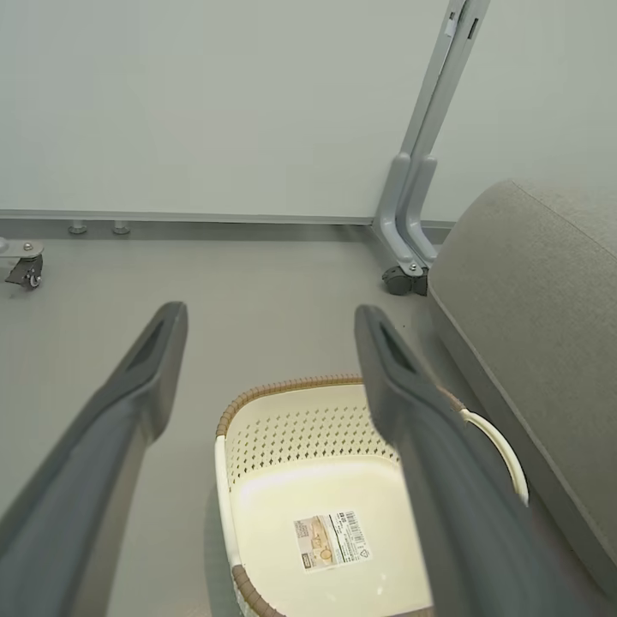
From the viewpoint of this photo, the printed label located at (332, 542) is 48.9 centimetres away.
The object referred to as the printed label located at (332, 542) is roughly 8.0 centimetres long.
